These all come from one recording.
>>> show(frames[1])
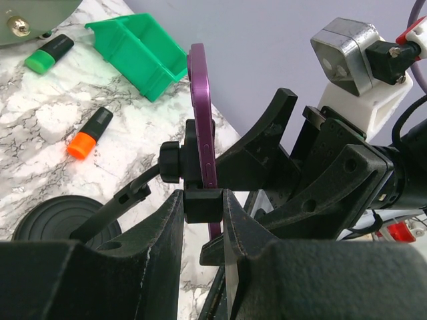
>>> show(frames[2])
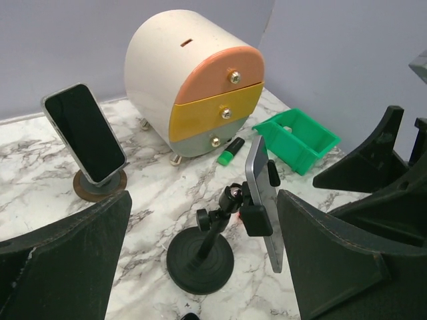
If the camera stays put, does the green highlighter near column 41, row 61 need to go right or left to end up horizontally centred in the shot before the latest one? right
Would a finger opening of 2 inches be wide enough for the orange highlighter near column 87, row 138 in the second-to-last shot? yes
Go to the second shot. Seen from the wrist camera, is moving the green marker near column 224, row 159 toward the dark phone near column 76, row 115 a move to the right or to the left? left
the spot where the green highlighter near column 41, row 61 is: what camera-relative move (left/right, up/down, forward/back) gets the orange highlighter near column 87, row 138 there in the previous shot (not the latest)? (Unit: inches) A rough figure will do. left: 3 inches, up: 4 inches, forward: 0 inches
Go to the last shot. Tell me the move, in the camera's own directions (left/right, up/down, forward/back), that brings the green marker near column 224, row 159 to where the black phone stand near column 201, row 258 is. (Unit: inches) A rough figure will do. left: 2 inches, down: 6 inches, back: 7 inches
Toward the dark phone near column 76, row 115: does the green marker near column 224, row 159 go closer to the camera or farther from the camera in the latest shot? closer
